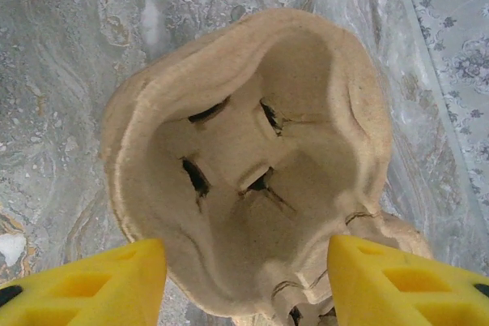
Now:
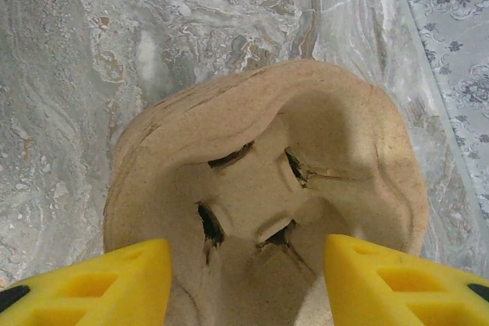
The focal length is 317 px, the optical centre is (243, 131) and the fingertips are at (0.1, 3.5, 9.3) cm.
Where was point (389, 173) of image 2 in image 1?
[358, 113]
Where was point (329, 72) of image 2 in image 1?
[307, 18]
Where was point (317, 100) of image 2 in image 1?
[294, 46]
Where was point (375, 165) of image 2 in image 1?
[346, 105]
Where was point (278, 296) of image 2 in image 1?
[264, 234]
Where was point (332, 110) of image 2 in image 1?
[307, 56]
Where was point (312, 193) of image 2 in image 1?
[286, 140]
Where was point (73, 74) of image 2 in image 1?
[82, 36]
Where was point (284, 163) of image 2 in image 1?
[260, 113]
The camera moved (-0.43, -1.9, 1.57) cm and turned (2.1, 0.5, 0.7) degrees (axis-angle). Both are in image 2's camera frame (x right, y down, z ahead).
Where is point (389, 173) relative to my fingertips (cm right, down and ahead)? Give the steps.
Match in image 1: (358, 113)
Lens distortion: small
Without the rotation = (358, 113) rotated by (-2.1, -0.5, -0.7) degrees = (355, 123)
Disparity in y = 123 - 173 = -50 px
Pixels from centre = 123 - 131 = -8 px
Depth = (focal length * move down - pixels from centre * move ahead) / disparity = (317 * (-1.9) - (-8) * 1.57) / (-50) = (-602.3 - (-12.56)) / (-50) = -589.74 / (-50) = 11.8 cm
Right of the camera = (x - centre x) * depth / focal length = (389 - 243) * 11.8 / 317 = 5.4 cm
Down from the camera = (y - centre y) * depth / focal length = (173 - 131) * 11.8 / 317 = 1.6 cm
From the fingertips = (right, down, depth) - fingertips = (5.4, 1.6, 11.8) - (0.1, 3.5, 9.3) = (5.3, -1.9, 2.5) cm
Is that point where the fingertips would close? no
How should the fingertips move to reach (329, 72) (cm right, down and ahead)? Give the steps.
Match in image 1: (307, 18)
Lens distortion: small
Without the rotation = (307, 18) rotated by (-2.1, -0.5, -0.7) degrees = (302, 30)
Disparity in y = 30 - 72 = -42 px
Pixels from centre = 30 - 131 = -101 px
Depth = (focal length * move down - pixels from centre * move ahead) / disparity = (317 * (-1.9) - (-101) * 1.57) / (-42) = (-602.3 - (-158.57)) / (-42) = -443.73 / (-42) = 10.6 cm
Right of the camera = (x - centre x) * depth / focal length = (329 - 243) * 10.6 / 317 = 2.9 cm
Down from the camera = (y - centre y) * depth / focal length = (72 - 131) * 10.6 / 317 = -2.0 cm
From the fingertips = (right, down, depth) - fingertips = (2.9, -2.0, 10.6) - (0.1, 3.5, 9.3) = (2.8, -5.5, 1.3) cm
Is that point where the fingertips would close? no
